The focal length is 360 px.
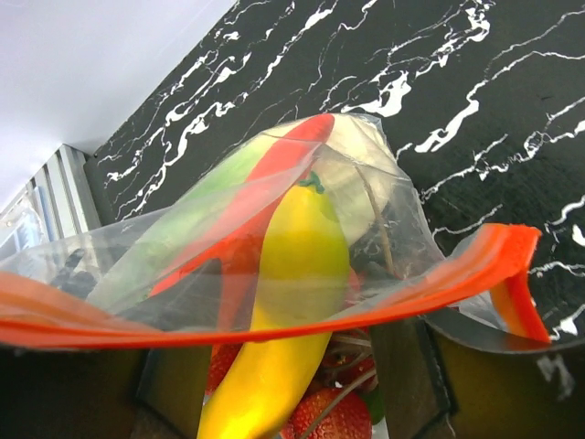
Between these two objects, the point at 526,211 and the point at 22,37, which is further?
the point at 22,37

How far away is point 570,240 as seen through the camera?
0.204m

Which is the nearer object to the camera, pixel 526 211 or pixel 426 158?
pixel 526 211

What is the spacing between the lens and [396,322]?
99 mm

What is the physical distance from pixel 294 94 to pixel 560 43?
0.198 meters

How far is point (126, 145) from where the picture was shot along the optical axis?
1.395 ft

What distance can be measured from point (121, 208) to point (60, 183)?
0.461 ft

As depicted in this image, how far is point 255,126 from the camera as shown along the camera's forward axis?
0.338 metres

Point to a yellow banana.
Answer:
(284, 302)

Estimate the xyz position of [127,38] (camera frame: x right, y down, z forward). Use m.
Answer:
(-0.207, -0.226, 0.434)

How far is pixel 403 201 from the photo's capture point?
0.794ft

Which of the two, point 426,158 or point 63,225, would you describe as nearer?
point 426,158

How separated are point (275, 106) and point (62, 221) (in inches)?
12.35

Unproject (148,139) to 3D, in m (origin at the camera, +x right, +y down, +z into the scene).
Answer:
(-0.169, -0.096, 0.408)

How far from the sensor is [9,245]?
488mm

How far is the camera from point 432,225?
24.1 cm

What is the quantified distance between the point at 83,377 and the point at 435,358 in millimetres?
62

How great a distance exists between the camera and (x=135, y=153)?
41.3cm
